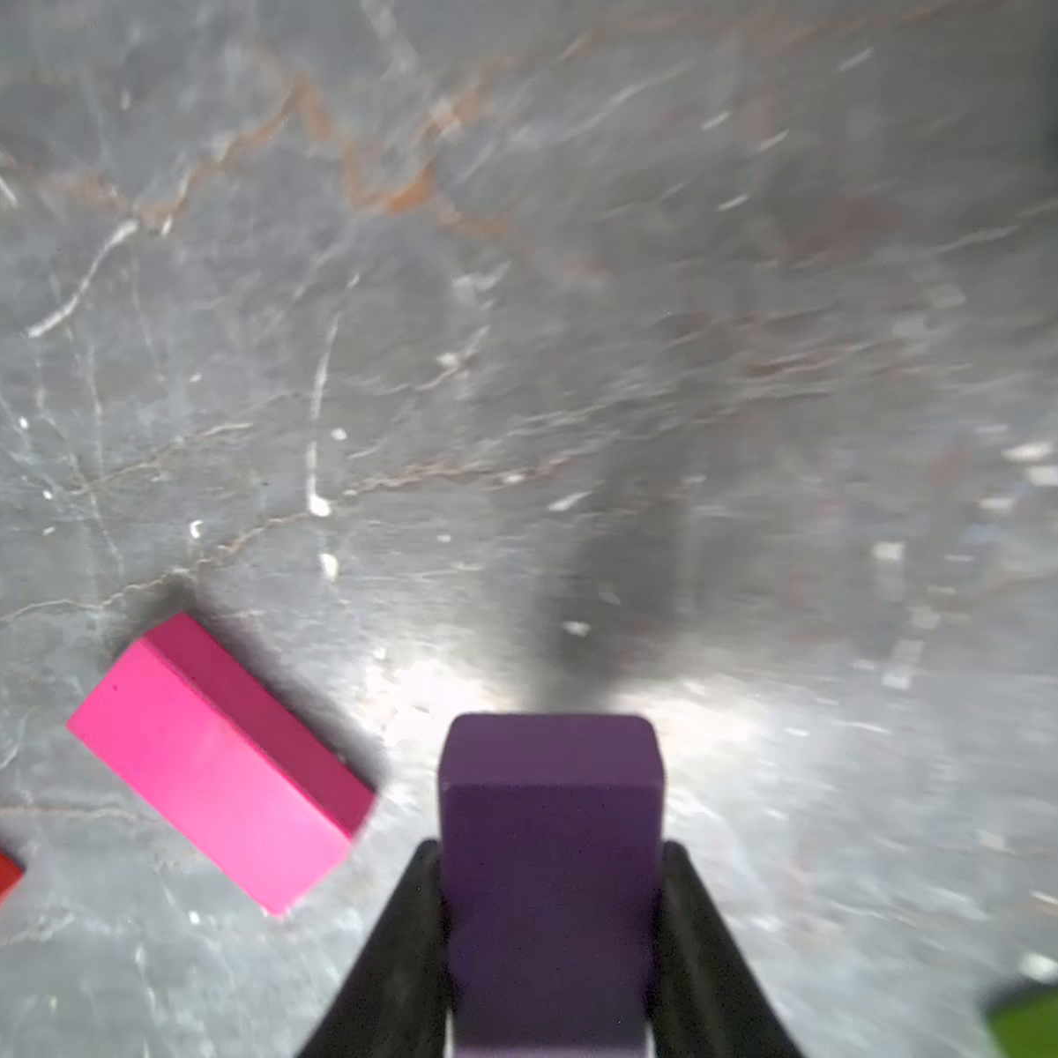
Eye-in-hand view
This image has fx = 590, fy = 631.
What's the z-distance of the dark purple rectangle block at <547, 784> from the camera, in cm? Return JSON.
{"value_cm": 7.5}
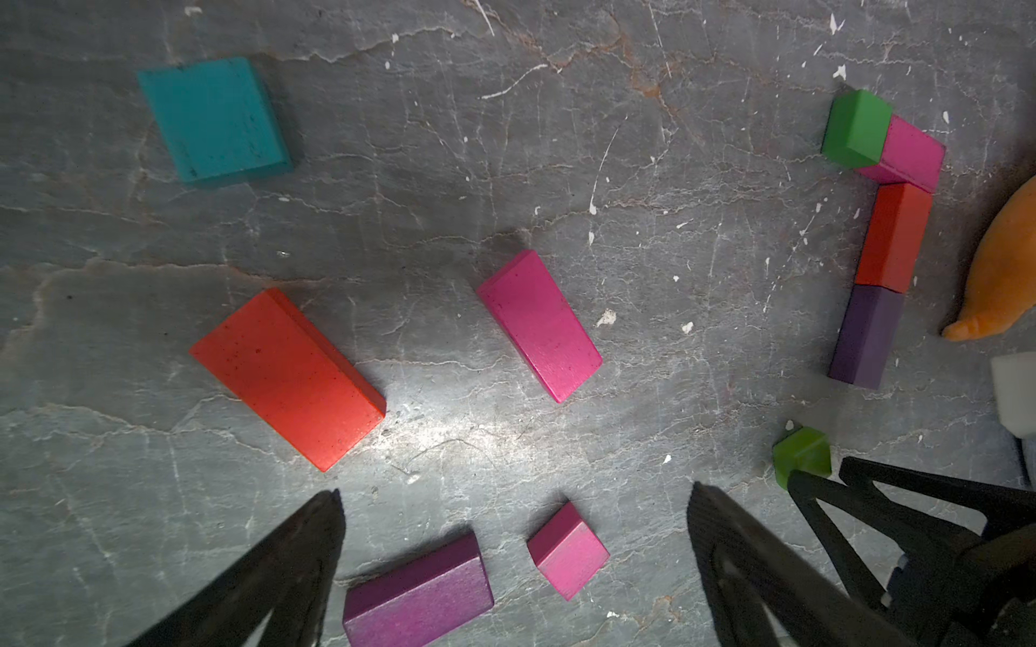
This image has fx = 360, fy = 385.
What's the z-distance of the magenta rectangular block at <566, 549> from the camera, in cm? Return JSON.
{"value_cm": 17.5}
